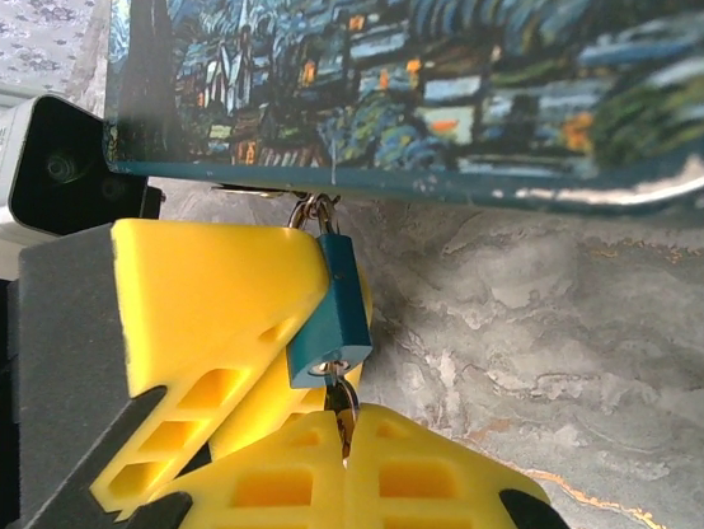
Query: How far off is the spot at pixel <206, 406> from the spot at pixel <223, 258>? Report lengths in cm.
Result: Approximately 2.6 cm.
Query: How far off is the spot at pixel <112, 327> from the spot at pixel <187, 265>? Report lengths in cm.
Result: Approximately 1.5 cm.
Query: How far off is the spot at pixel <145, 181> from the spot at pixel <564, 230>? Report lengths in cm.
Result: Approximately 11.8 cm.
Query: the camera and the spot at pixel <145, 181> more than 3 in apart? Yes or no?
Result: yes
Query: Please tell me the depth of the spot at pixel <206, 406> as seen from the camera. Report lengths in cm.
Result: 8.7 cm.
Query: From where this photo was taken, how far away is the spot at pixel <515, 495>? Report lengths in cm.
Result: I'd say 6.4 cm.
